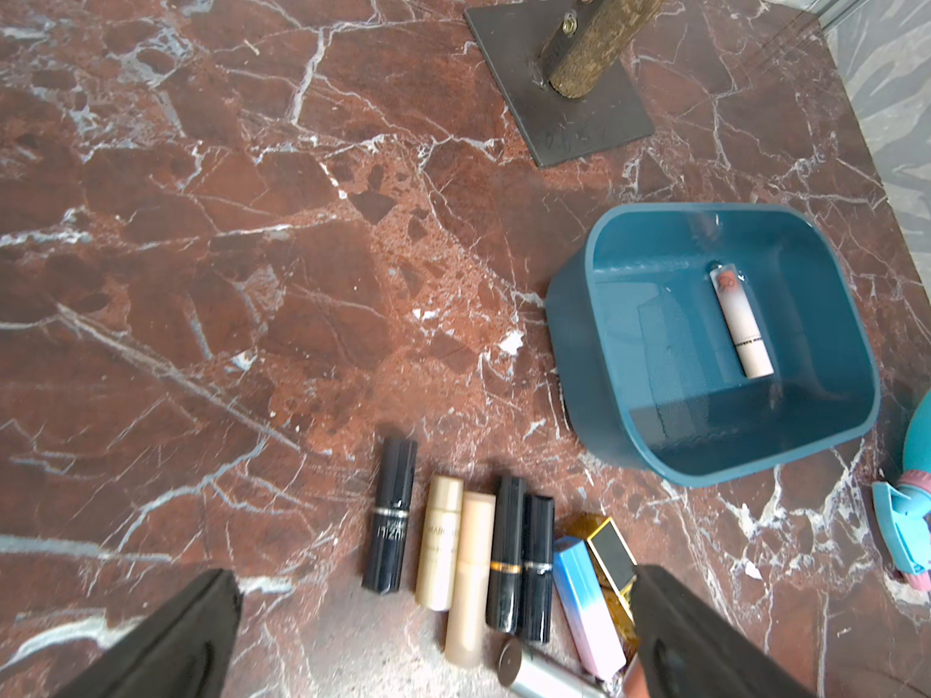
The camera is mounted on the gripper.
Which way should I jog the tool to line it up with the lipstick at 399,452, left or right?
left
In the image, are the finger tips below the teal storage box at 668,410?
yes
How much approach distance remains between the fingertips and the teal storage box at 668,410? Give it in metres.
0.200 metres
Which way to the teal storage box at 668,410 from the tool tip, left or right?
right
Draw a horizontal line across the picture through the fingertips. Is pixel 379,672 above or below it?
below
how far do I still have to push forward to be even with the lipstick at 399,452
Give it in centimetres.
11.9 centimetres
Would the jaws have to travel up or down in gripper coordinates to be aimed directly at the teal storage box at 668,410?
down
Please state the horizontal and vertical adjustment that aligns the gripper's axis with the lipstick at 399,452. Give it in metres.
0.018 metres left, then 0.059 metres down
